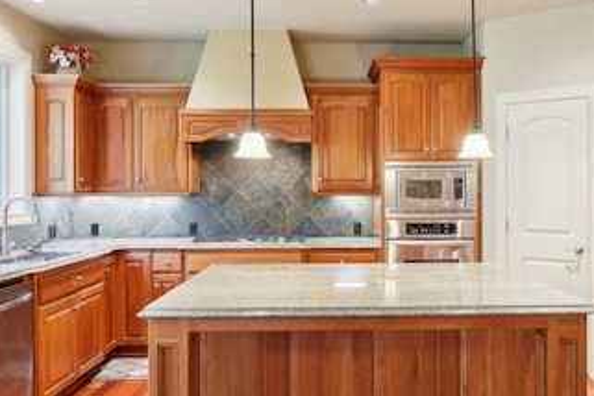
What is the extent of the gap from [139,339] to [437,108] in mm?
3076

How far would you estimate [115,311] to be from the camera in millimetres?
4767

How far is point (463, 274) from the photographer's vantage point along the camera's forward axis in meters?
2.83

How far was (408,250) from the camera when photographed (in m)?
4.57

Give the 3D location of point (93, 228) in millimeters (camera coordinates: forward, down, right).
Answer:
(5402, 280, -1831)

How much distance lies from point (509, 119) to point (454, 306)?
2.72 metres

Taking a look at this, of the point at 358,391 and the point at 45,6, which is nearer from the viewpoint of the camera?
the point at 358,391

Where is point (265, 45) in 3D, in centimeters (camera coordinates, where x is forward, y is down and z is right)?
(502, -131, -26)

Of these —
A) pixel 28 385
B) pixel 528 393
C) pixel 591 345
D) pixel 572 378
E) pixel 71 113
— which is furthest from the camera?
pixel 71 113

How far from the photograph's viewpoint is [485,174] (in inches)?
177

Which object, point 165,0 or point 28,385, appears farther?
point 165,0

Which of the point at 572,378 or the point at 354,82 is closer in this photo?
the point at 572,378

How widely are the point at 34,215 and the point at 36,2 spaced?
1.60 metres

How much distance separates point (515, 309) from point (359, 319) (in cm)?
58

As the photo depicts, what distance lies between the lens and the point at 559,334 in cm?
213

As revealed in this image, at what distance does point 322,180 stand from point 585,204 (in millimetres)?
2125

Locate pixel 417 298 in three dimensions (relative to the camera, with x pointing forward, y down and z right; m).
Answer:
(2.25, 0.40, 0.48)

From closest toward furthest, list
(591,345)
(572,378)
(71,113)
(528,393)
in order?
(572,378), (528,393), (591,345), (71,113)

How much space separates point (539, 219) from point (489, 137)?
0.75 metres

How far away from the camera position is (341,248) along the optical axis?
4751 mm

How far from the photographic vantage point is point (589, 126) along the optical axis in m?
4.02

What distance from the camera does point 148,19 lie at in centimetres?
475

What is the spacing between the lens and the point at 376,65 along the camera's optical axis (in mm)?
4714
